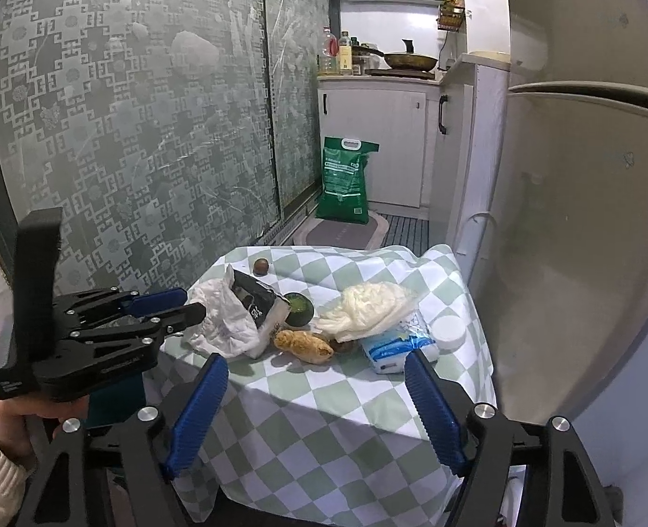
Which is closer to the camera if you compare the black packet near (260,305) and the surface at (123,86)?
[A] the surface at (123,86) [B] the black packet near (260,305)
B
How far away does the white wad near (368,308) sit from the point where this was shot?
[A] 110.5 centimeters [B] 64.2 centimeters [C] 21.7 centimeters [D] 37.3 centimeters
C
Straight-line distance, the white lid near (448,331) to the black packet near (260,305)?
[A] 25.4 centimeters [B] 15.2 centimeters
B
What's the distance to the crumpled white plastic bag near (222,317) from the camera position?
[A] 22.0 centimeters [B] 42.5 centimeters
A
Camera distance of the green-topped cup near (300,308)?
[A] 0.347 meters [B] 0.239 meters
B
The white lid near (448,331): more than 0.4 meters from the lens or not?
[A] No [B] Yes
A
